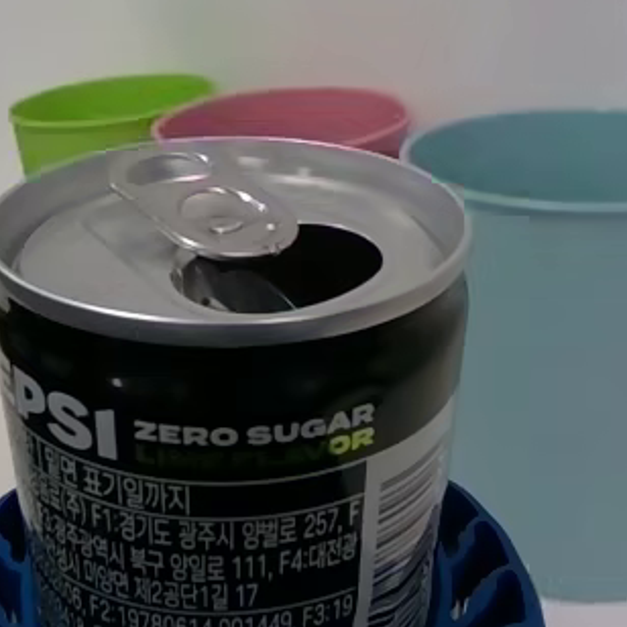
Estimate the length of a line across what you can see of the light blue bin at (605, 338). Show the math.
Real size ≈ 26.4 cm
Edge pixels: (565, 110), (565, 599)
Apparent size = 599 − 110 = 489 px
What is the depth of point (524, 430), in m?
0.39
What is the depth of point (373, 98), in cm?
55.4
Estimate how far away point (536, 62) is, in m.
0.48
